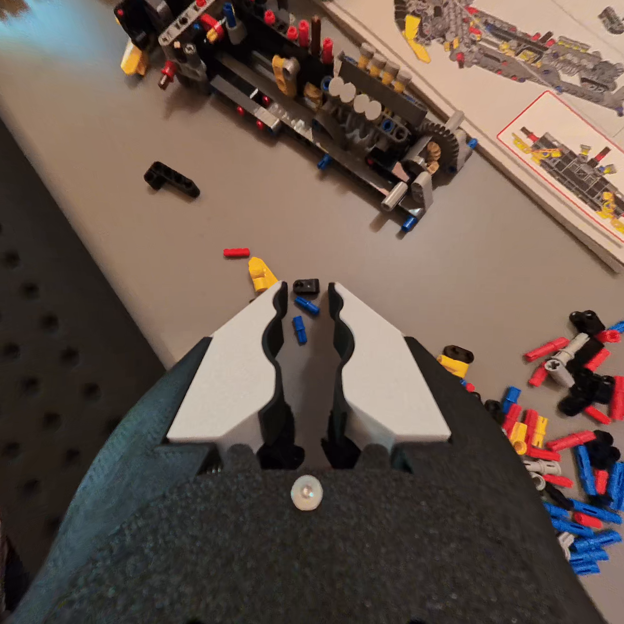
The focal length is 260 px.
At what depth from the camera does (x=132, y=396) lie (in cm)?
13.4

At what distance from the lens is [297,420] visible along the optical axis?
14.8cm

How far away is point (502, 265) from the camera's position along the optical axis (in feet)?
0.516

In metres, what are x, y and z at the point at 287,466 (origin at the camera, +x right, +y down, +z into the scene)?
(-0.014, 0.085, 0.144)

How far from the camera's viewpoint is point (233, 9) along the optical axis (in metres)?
0.153

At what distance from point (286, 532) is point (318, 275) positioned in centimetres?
13.0

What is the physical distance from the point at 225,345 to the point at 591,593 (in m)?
0.222

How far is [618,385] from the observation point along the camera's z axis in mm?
143

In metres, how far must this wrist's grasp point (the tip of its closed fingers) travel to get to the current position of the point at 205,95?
0.152

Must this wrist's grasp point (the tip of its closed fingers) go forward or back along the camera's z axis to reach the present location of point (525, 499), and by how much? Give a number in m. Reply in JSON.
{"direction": "back", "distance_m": 0.100}

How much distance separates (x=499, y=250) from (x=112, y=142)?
0.257m

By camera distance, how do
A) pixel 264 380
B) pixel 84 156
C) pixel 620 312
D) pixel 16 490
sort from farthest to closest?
pixel 84 156 → pixel 620 312 → pixel 16 490 → pixel 264 380

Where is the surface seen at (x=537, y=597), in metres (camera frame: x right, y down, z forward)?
(0.033, 0.042, 0.038)

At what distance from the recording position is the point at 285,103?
6.49 inches

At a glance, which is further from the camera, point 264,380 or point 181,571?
point 264,380

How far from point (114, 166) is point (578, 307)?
0.986ft

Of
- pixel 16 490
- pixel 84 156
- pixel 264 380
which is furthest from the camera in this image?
pixel 84 156

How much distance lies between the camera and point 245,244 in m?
0.163

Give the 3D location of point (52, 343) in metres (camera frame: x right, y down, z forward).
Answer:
(-0.135, 0.016, 0.136)

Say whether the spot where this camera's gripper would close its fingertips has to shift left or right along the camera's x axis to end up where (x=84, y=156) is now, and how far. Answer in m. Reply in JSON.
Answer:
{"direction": "left", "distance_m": 0.150}

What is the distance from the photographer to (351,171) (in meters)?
0.159

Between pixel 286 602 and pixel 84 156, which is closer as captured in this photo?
pixel 286 602

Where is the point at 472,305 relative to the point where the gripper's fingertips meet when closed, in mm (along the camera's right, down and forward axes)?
(96, 12, 2)

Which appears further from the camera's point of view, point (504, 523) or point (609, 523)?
point (609, 523)

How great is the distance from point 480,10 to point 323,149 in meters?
0.149

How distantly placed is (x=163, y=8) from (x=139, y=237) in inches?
5.32

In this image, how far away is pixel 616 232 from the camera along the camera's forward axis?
6.06 inches
